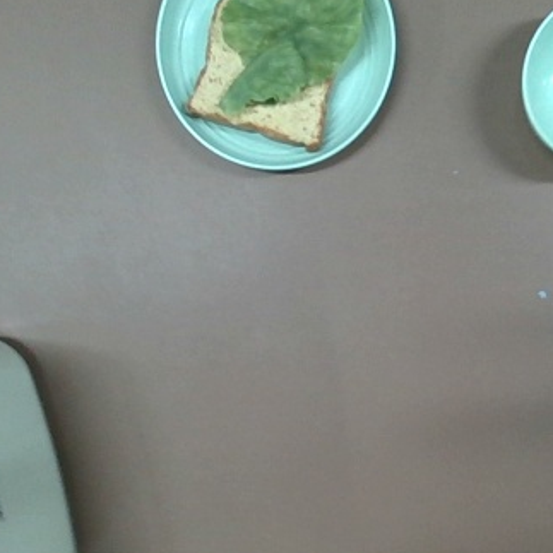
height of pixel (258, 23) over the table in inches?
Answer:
~1.2 in
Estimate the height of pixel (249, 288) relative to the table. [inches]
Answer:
~0.0 in
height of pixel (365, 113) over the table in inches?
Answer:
~0.6 in
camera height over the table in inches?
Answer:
~23.7 in
